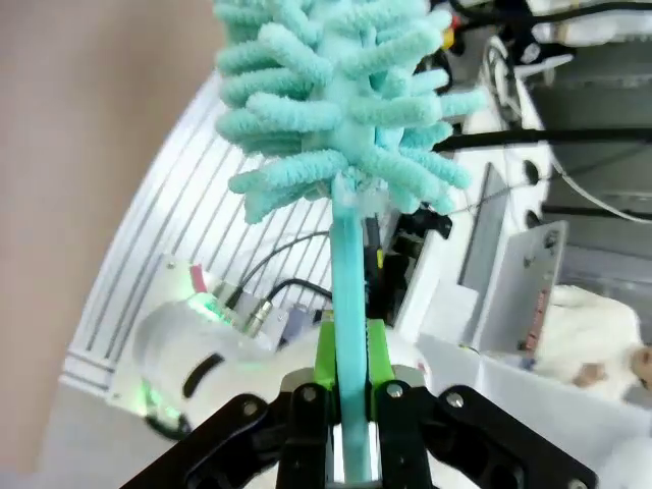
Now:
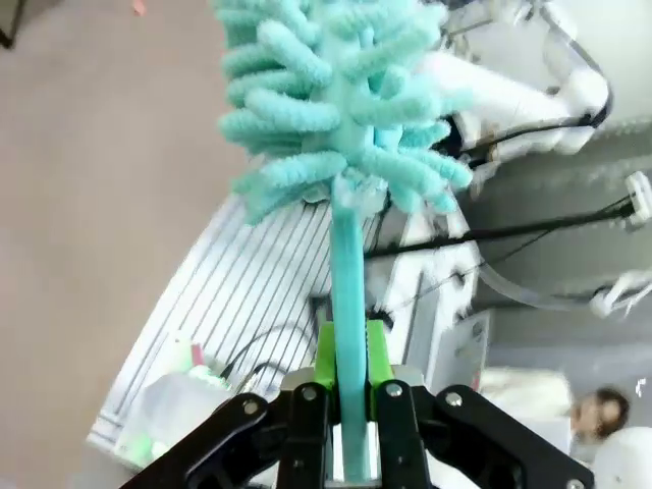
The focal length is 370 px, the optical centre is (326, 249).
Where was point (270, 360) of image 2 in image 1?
[295, 276]
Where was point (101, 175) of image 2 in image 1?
[26, 89]
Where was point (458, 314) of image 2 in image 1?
[531, 212]
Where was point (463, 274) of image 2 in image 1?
[537, 171]
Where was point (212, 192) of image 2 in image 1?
[184, 77]
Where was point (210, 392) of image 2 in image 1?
[198, 337]
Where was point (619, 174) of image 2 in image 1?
out of view
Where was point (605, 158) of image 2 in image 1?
out of view
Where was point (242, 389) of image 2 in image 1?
[253, 320]
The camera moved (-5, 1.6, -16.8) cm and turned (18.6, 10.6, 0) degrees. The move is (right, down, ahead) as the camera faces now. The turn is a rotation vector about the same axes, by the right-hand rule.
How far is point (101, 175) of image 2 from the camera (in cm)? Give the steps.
In image 1: (26, 89)
Lens distortion: too large to triangulate
Estimated depth ≈ 38.8 cm
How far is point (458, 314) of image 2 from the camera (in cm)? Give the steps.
In image 1: (531, 212)
Lens distortion: too large to triangulate
Estimated depth ≈ 130.8 cm
